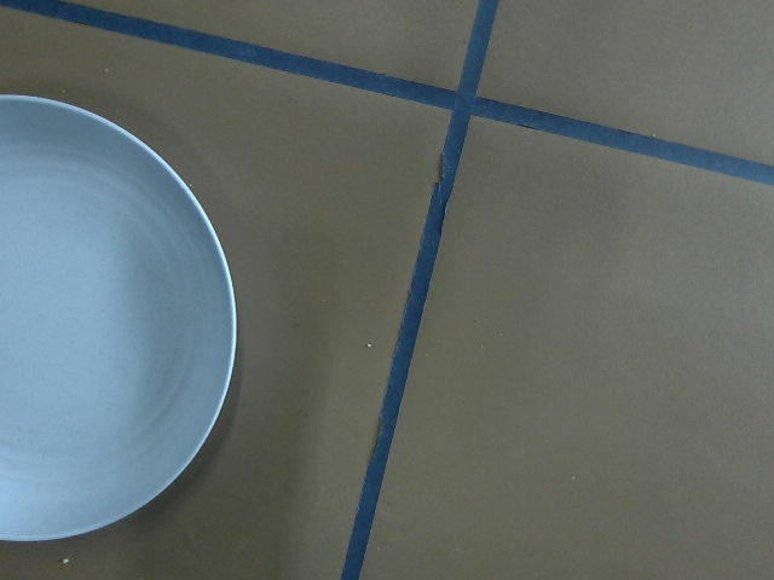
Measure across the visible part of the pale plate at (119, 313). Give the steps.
True span: about 20.3 cm
Edge pixels: (117, 127), (117, 518)
Span in pixels = 518 - 127 = 391 px
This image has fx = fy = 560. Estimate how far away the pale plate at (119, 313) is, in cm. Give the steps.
Distance from the camera = focal length * true span / span in pixels = 560 * 20.3 / 391 = 29.1 cm
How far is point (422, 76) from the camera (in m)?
0.302
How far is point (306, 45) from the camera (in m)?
0.302
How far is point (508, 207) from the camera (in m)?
0.307
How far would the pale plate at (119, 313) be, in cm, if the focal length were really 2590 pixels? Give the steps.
Distance from the camera = focal length * true span / span in pixels = 2590 * 20.3 / 391 = 134.5 cm
